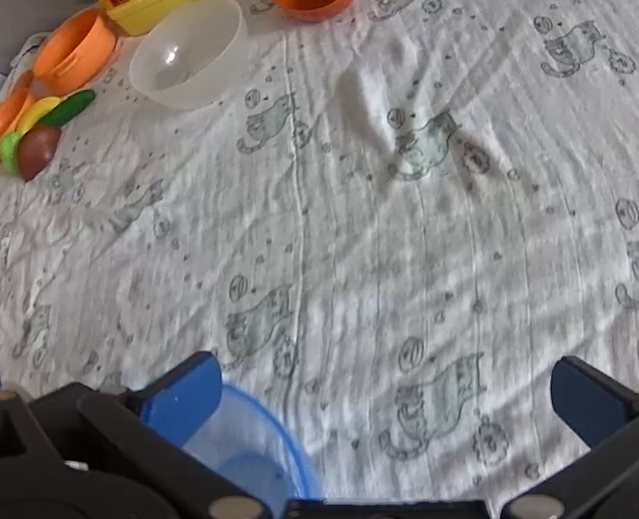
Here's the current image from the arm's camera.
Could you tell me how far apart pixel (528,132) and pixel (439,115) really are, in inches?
approx. 2.0 inches

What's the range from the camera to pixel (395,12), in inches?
approx. 12.2 inches

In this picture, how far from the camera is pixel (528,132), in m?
approx. 0.233 metres

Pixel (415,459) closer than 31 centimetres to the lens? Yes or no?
yes

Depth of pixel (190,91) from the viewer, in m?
approx. 0.313 metres

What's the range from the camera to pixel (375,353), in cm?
approx. 21.8 centimetres

